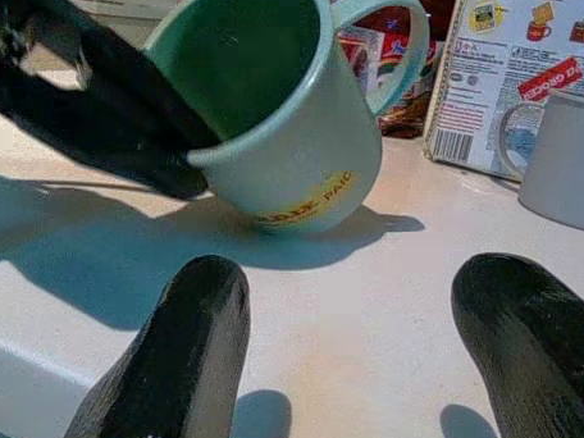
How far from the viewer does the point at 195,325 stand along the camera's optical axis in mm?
75

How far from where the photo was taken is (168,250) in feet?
0.69

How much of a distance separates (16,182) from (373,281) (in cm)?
17.6

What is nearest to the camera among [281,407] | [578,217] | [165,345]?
[165,345]

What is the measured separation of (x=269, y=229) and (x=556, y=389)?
0.585 feet

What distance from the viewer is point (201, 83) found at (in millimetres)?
233

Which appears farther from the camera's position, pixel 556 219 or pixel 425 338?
pixel 556 219

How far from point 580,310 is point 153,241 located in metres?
0.17

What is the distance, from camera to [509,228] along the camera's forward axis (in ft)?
1.01

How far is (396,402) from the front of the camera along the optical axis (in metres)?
0.14

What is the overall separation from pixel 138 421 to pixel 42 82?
5.40 inches

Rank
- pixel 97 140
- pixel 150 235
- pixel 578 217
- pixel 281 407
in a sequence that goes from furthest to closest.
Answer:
pixel 578 217 → pixel 150 235 → pixel 97 140 → pixel 281 407

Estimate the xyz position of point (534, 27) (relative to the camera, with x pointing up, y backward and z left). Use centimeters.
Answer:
(14.4, -38.2, -18.3)

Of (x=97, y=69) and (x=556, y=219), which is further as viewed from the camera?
(x=556, y=219)

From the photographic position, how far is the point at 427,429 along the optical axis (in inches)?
5.28

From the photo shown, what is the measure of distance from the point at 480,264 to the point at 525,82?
350mm

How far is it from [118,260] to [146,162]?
0.05 m

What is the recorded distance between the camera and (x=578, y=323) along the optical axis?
0.07 meters

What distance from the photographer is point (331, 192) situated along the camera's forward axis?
0.706 ft

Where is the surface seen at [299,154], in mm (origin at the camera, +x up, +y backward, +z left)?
(23, -190, -3)

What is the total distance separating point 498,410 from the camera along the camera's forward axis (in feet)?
0.29

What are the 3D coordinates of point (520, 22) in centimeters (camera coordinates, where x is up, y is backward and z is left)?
(14.8, -38.5, -17.3)

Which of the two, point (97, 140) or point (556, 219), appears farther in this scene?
point (556, 219)
